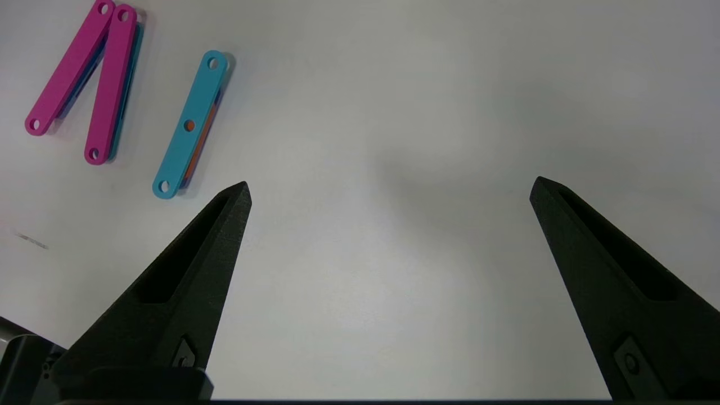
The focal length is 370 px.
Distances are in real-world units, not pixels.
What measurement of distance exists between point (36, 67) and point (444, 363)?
0.41 m

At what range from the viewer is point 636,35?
23.4 cm

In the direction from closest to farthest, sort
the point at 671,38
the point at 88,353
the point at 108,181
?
the point at 88,353, the point at 671,38, the point at 108,181

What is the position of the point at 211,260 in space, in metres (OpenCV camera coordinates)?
(-0.038, 0.013, 0.092)

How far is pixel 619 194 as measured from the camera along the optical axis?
0.23m

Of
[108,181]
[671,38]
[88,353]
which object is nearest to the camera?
[88,353]

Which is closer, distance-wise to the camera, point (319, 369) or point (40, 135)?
point (319, 369)

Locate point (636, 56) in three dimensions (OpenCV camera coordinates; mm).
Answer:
(176, -97, 233)

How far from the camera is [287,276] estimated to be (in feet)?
0.89

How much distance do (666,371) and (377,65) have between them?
0.24 meters

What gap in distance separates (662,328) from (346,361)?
223 mm

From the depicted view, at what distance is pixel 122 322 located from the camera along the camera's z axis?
0.07 meters

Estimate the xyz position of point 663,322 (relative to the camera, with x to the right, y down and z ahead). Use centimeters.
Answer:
(5.7, 2.2, 6.8)

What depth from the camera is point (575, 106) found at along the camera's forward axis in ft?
0.78

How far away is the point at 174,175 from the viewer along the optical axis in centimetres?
27.5

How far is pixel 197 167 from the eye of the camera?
0.939ft

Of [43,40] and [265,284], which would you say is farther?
[43,40]

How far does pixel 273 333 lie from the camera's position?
271 mm

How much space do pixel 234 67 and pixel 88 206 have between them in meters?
0.17

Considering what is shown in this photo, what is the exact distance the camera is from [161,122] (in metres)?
0.29

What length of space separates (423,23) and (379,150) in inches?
3.73

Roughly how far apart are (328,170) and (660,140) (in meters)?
0.22
